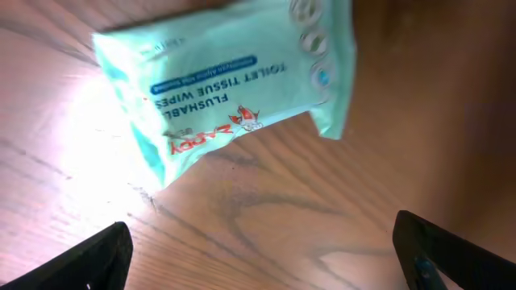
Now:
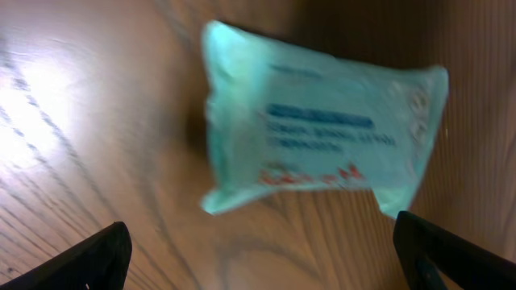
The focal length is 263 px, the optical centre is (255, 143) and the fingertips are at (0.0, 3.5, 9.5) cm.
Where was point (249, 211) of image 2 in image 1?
[228, 174]
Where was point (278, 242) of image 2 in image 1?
[272, 192]
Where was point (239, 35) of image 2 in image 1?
[111, 37]
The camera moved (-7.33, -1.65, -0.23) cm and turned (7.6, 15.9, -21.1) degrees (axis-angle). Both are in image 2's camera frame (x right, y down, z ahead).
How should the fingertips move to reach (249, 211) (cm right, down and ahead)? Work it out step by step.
In image 1: (228, 174)
Lens distortion: small
Corrected for the turn = (228, 174) rotated by (-7.6, -15.9, 21.1) degrees = (133, 186)
Parallax in x = 133 − 249 = -116 px
Pixels from centre = 133 − 255 = -122 px
Depth = (focal length × move right − pixels from centre × move ahead) / parallax = (263 × (-7.33) − (-122) × (-0.23)) / (-116) = (-1927.79 − 28.06) / (-116) = -1955.85 / (-116) = 16.9 cm
Right of the camera = (x − centre x) × depth / focal length = (249 − 255) × 16.9 / 263 = -0.4 cm
Down from the camera = (y − centre y) × depth / focal length = (211 − 143) × 16.9 / 263 = 4.4 cm
Offset = (right, down, depth) − fingertips = (-0.4, 4.4, 16.9) − (0.0, 3.5, 9.5) = (-0.4, 0.9, 7.4) cm
Between the fingers? no
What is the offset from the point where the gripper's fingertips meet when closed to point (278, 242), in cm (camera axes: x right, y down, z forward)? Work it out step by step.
In image 1: (272, 192)
Lens distortion: small
Corrected for the turn = (272, 192) rotated by (-7.6, -15.9, 21.1) degrees = (172, 220)
Parallax in x = 172 − 278 = -106 px
Pixels from centre = 172 − 255 = -83 px
Depth = (focal length × move right − pixels from centre × move ahead) / parallax = (263 × (-7.33) − (-83) × (-0.23)) / (-106) = (-1927.79 − 19.09) / (-106) = -1946.88 / (-106) = 18.4 cm
Right of the camera = (x − centre x) × depth / focal length = (278 − 255) × 18.4 / 263 = 1.6 cm
Down from the camera = (y − centre y) × depth / focal length = (242 − 143) × 18.4 / 263 = 6.9 cm
Offset = (right, down, depth) − fingertips = (1.6, 6.9, 18.4) − (0.0, 3.5, 9.5) = (1.6, 3.4, 8.9) cm
Between the fingers? no
